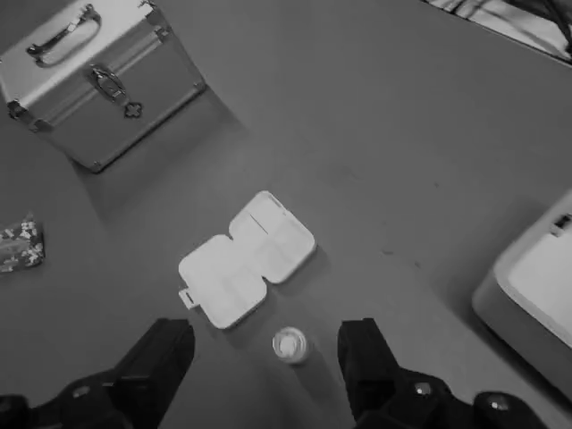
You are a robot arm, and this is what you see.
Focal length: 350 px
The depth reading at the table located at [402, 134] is 46 cm.
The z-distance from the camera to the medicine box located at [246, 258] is 43 cm.
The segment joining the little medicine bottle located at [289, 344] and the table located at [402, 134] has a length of 31 cm.
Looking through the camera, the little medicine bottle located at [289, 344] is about 34 cm away.
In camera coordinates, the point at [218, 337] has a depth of 41 cm.
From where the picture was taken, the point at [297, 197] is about 46 cm away.
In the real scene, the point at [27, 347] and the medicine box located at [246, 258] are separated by 34 cm, point to point.
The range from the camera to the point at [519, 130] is 42 cm.
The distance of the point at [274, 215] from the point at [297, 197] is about 5 cm.
